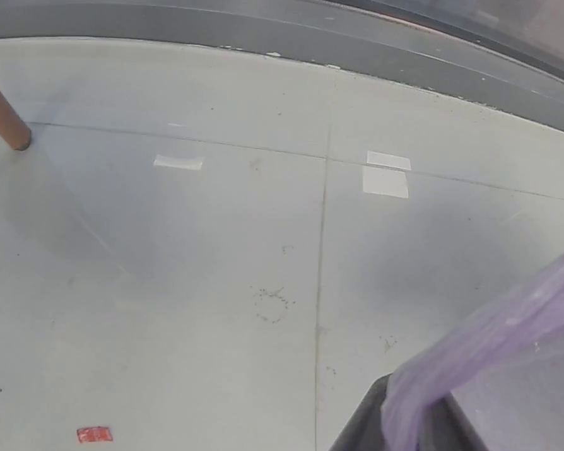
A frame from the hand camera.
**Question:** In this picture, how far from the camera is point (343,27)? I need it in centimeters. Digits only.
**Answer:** 36.2

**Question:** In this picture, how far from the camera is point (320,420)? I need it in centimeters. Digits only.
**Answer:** 23.8

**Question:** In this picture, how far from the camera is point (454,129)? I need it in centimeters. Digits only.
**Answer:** 37.2

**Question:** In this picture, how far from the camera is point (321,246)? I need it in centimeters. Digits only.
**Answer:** 29.8

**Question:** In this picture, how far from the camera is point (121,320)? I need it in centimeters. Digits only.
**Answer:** 26.7

